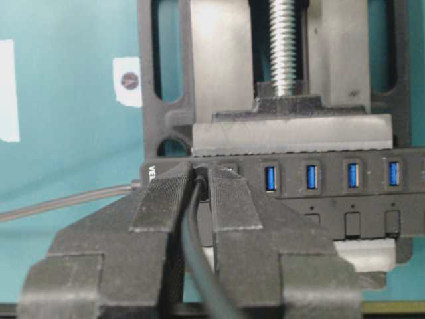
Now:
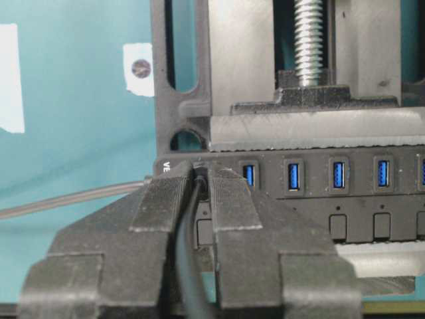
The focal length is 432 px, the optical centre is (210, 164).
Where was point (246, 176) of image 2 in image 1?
hidden
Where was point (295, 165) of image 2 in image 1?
[272, 168]
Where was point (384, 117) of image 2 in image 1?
[353, 123]
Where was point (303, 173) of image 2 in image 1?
[278, 175]
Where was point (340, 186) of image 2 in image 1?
[314, 187]
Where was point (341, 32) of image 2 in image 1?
[314, 46]
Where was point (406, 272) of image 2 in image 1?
[377, 268]
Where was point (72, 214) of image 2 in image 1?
[64, 219]
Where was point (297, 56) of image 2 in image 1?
[273, 69]
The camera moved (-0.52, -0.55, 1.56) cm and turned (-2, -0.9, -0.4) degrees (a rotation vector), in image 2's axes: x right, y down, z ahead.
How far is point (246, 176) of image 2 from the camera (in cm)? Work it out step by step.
Match in image 1: hidden, so can't triangulate
Depth by eye ≈ 19.9 cm
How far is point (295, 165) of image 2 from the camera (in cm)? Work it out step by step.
Match in image 1: (272, 168)
Lens distortion: small
Corrected for the turn = (272, 168) rotated by (2, 0.9, 0.4) degrees = (279, 153)
Parallax in x = 279 − 295 = -16 px
Pixels from centre = 279 − 210 = 69 px
Depth = (focal length × move right − pixels from centre × move ahead) / parallax = (432 × (-0.52) − 69 × 1.56) / (-16) = (-224.64 − 107.64) / (-16) = -332.28 / (-16) = 20.8 cm
